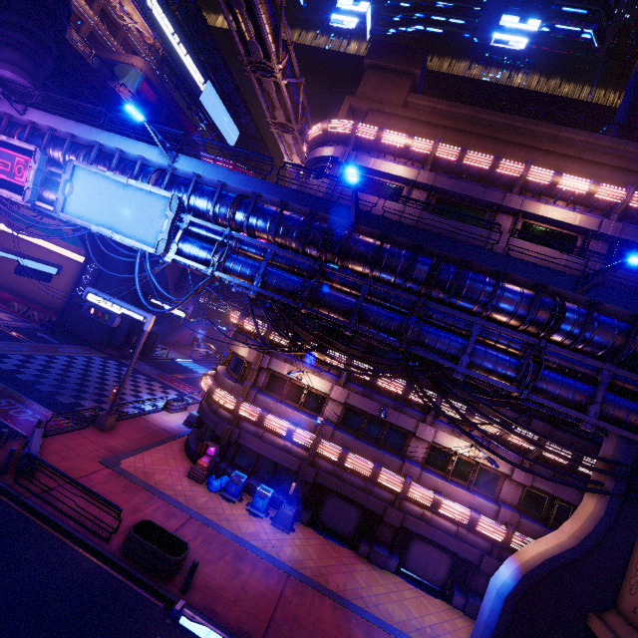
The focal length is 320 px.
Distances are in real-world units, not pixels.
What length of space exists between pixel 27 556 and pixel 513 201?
84.8 feet

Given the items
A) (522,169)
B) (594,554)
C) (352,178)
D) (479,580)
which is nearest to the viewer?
(352,178)

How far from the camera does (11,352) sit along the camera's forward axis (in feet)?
81.1

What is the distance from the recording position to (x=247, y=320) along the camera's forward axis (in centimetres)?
1945

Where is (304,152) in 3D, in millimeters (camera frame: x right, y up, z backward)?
(-1201, 13871, -26500)

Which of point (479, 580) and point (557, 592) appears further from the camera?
point (479, 580)

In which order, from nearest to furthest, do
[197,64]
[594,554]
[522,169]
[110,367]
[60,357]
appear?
[594,554]
[522,169]
[60,357]
[110,367]
[197,64]

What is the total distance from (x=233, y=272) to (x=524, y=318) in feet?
43.4

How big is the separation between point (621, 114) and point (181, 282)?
40284 mm

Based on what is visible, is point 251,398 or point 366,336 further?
point 251,398

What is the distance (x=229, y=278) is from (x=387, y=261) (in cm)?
761

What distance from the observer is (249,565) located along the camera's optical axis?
13.2 meters

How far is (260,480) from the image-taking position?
1870 centimetres

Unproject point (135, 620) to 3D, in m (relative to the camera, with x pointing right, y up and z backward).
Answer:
(-5.52, -9.05, -9.58)

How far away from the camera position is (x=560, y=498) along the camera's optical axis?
16.0 m

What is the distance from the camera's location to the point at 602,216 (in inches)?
688

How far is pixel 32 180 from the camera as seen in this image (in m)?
17.4

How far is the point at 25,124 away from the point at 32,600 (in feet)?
82.0

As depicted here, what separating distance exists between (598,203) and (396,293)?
13167 millimetres

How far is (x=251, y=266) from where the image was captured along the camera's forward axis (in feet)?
52.4

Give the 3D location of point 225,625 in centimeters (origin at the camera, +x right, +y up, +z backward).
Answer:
(-302, -993, -1034)

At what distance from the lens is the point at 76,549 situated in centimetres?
1102

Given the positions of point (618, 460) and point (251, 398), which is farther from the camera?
point (251, 398)
